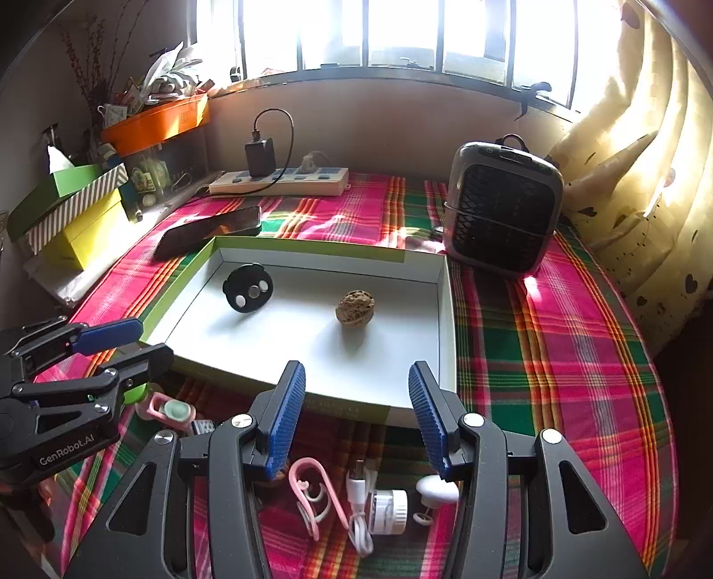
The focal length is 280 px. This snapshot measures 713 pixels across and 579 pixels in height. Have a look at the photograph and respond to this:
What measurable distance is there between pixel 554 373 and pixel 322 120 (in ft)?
1.857

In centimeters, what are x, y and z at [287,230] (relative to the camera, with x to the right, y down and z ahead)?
(-8.7, -8.7, 33.4)

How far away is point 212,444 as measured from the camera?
6.3cm

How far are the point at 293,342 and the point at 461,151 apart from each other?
0.233 metres

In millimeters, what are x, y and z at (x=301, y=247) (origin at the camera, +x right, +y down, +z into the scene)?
(-52, -49, 258)

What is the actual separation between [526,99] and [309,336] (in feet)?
1.795

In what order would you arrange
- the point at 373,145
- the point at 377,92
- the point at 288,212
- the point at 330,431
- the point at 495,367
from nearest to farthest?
the point at 330,431
the point at 495,367
the point at 288,212
the point at 377,92
the point at 373,145

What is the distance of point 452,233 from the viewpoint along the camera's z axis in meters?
0.264

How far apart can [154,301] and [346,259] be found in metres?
0.221

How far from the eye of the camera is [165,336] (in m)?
0.206

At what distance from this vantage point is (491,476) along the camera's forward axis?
5.1 centimetres

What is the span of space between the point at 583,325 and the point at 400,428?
0.233m

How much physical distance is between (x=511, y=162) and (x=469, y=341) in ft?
0.546

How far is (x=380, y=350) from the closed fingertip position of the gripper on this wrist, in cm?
8.0

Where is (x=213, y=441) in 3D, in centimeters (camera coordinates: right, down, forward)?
(-4.1, 4.2, 6.4)

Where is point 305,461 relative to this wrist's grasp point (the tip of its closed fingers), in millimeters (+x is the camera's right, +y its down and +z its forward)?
(-29, 55, 3)

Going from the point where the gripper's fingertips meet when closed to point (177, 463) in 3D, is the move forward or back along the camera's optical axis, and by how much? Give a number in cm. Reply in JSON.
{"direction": "back", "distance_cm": 7.3}

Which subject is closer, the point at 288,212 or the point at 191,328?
the point at 191,328

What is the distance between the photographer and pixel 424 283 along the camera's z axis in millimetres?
257

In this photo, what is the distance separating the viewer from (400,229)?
1.106ft

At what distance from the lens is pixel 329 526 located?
0.117m

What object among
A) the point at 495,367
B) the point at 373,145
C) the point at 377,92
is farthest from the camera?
the point at 373,145

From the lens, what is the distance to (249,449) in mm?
68

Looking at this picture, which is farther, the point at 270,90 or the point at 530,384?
the point at 270,90

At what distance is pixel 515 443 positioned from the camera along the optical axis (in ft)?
0.217

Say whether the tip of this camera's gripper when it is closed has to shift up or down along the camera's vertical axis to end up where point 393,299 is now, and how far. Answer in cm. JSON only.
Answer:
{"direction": "up", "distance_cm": 3.5}

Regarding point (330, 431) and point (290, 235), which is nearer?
point (330, 431)
